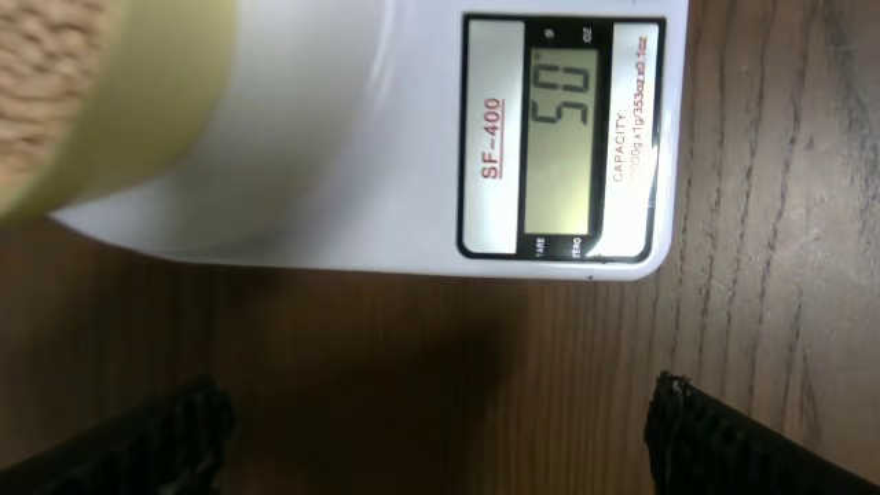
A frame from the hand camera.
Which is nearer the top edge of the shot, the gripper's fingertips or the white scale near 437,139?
the white scale near 437,139

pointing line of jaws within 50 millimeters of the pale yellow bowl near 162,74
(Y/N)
N

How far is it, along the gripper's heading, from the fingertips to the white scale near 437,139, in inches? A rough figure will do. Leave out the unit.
2

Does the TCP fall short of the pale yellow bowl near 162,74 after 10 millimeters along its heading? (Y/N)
Y

